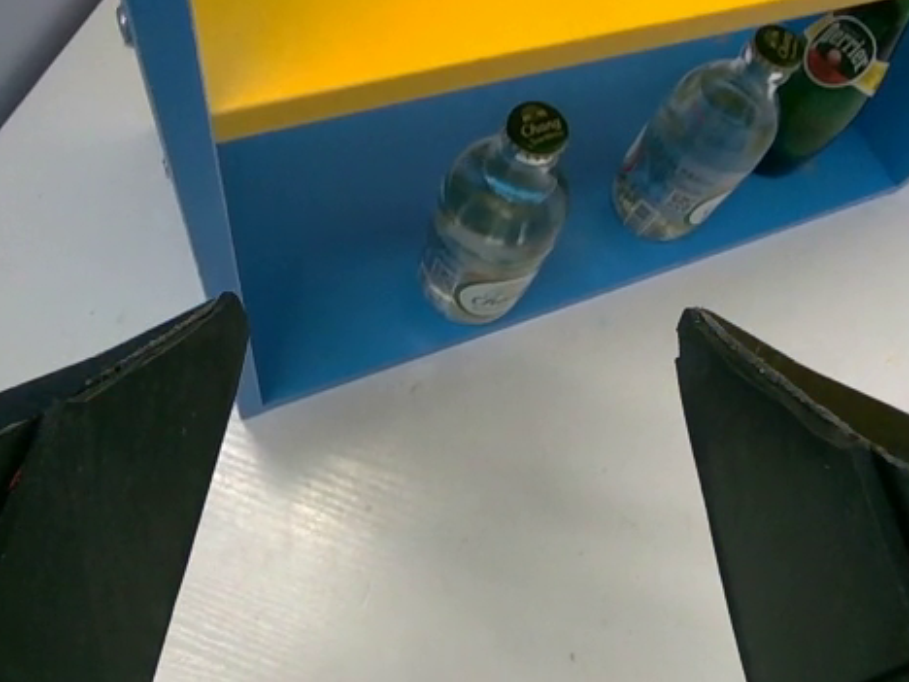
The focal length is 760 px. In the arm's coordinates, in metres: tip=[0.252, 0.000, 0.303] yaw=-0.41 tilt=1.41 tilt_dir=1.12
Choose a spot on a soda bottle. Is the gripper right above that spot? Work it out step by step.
Soda bottle: pixel (502, 206)
Spot straight below the gripper: (345, 536)
Gap right in the picture: about 0.048 m
Gap up in the picture: about 0.126 m
Picture right, in the arm's axes = (cos(yaw), sin(yaw)) = (cos(-0.41), sin(-0.41)) = (0.917, -0.399)
Picture up, in the arm's axes = (-sin(yaw), cos(yaw)) = (0.399, 0.917)
Move = gap right * picture right + gap up * picture up = 0.048 * (0.917, -0.399) + 0.126 * (0.399, 0.917) = (0.094, 0.096) m
Target = tip + move = (0.252, 0.000) + (0.094, 0.096) = (0.346, 0.096) m
Distance to move = sqrt(0.094^2 + 0.096^2) = 0.134 m
Lined up (within 0.02 m)? 0.134 >= 0.02, so no
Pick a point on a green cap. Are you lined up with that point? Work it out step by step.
Green cap: pixel (537, 127)
Spot straight below the gripper: (345, 536)
Gap right in the picture: about 0.052 m
Gap up in the picture: about 0.141 m
Picture right, in the arm's axes = (cos(yaw), sin(yaw)) = (cos(-0.41), sin(-0.41)) = (0.917, -0.399)
Picture up, in the arm's axes = (-sin(yaw), cos(yaw)) = (0.399, 0.917)
Move = gap right * picture right + gap up * picture up = 0.052 * (0.917, -0.399) + 0.141 * (0.399, 0.917) = (0.104, 0.109) m
Target = tip + move = (0.252, 0.000) + (0.104, 0.109) = (0.356, 0.109) m
Distance to move = sqrt(0.104^2 + 0.109^2) = 0.151 m
Lined up (within 0.02 m)? 0.151 >= 0.02, so no
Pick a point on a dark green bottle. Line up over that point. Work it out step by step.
Dark green bottle: pixel (851, 41)
Spot straight below the gripper: (345, 536)
Gap right in the picture: about 0.261 m
Gap up in the picture: about 0.268 m
Picture right, in the arm's axes = (cos(yaw), sin(yaw)) = (cos(-0.41), sin(-0.41)) = (0.917, -0.399)
Picture up, in the arm's axes = (-sin(yaw), cos(yaw)) = (0.399, 0.917)
Move = gap right * picture right + gap up * picture up = 0.261 * (0.917, -0.399) + 0.268 * (0.399, 0.917) = (0.346, 0.142) m
Target = tip + move = (0.252, 0.000) + (0.346, 0.142) = (0.598, 0.142) m
Distance to move = sqrt(0.346^2 + 0.142^2) = 0.374 m
Lined up to begin with (within 0.02 m)? 0.374 >= 0.02, so no
